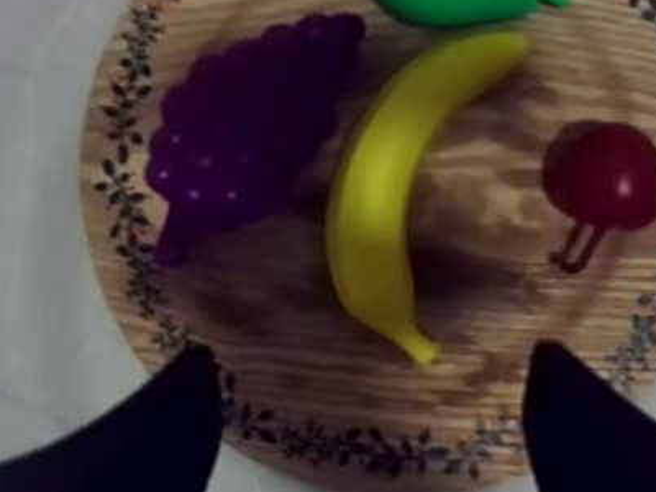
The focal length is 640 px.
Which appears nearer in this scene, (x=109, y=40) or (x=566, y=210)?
(x=566, y=210)

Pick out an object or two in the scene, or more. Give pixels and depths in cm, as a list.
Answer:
- yellow banana [394, 186]: 24.8 cm
- round wooden board [123, 235]: 29.2 cm
- small red fruit [610, 174]: 23.0 cm

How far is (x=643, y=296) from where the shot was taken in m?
0.263

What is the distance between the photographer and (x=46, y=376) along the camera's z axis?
1.016 ft

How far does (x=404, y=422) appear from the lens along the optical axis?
0.280 metres

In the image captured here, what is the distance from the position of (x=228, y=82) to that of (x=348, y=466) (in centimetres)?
17.6

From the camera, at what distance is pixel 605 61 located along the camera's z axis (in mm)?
262

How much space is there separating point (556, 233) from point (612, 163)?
52 mm

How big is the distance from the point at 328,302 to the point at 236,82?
106mm

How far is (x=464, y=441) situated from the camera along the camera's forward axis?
276 mm

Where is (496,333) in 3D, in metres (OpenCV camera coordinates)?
(0.075, 0.040, 0.278)

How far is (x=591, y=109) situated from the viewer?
0.878 ft

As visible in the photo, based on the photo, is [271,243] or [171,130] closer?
[171,130]

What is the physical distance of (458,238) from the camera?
0.280 meters

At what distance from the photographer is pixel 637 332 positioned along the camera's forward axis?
0.865 ft

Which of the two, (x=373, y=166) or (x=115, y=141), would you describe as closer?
(x=373, y=166)

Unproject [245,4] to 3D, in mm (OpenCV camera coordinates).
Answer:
(-41, -113, 283)

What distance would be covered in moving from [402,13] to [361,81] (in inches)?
1.55
